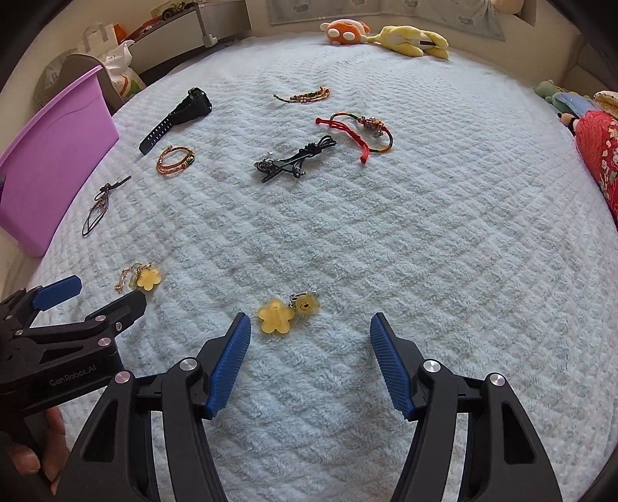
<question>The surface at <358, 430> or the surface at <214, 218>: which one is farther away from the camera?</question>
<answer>The surface at <214, 218>.</answer>
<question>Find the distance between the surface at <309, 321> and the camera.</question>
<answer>13.0 cm.</answer>
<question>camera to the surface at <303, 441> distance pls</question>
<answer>9.8 cm.</answer>
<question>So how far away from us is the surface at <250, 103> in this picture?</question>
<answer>27.7 cm.</answer>
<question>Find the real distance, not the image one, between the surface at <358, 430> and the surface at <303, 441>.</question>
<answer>2.9 cm.</answer>
